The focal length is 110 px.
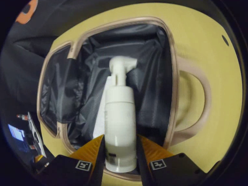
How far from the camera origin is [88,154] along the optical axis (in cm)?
8.5

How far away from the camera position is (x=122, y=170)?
0.331 feet

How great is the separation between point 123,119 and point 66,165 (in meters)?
0.083

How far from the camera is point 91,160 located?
75 millimetres

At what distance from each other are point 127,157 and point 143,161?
0.118 feet

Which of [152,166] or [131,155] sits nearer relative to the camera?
[152,166]

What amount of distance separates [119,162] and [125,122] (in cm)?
6.1

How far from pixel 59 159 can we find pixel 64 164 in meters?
0.011

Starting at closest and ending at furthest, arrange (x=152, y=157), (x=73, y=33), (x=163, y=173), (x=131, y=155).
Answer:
(x=163, y=173) < (x=152, y=157) < (x=131, y=155) < (x=73, y=33)

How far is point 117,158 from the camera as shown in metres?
0.105

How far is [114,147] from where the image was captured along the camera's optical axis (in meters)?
0.107

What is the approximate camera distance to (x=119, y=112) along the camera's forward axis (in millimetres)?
123

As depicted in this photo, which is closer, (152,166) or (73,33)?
(152,166)

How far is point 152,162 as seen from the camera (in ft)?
0.223

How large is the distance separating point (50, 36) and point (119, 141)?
0.656m

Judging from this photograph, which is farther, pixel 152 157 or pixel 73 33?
pixel 73 33

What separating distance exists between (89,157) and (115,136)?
0.042 m

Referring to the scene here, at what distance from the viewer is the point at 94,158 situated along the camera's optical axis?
80mm

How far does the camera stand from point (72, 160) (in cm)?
6.5

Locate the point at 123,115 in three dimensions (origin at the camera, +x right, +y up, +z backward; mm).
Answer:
(-1, -29, -121)

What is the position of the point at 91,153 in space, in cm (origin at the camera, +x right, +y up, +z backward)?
(-3.2, -6.9, -8.9)

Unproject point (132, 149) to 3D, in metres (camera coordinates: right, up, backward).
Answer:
(0.011, -0.075, -0.109)

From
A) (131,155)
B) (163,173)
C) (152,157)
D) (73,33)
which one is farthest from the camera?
(73,33)
